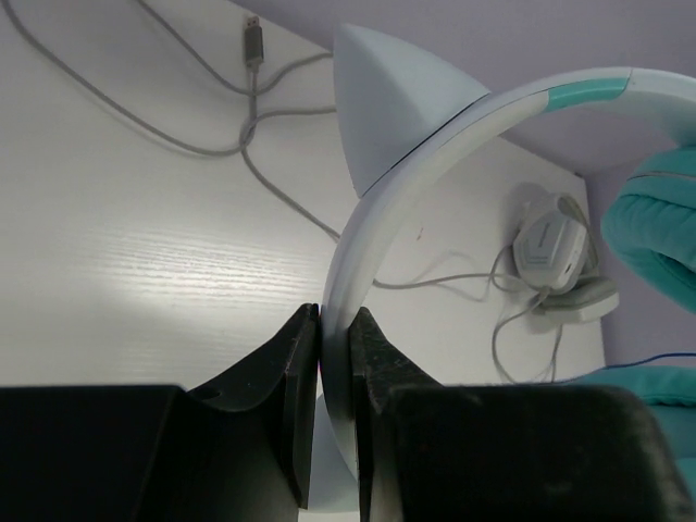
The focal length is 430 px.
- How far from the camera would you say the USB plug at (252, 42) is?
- 15.5in
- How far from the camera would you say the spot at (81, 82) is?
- 12.1in
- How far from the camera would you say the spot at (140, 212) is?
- 12.6in
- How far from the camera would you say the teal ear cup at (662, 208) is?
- 5.1in
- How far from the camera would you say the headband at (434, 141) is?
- 4.4in
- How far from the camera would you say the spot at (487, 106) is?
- 4.4in
